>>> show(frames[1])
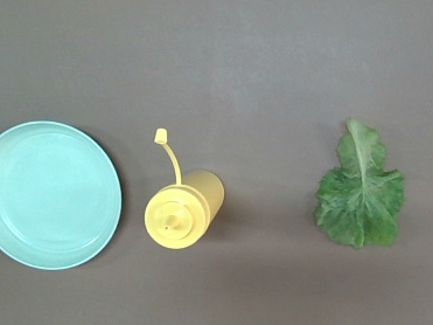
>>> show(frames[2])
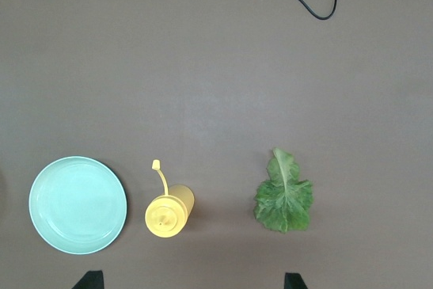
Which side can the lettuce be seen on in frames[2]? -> Right.
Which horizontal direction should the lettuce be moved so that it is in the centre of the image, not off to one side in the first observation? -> Left.
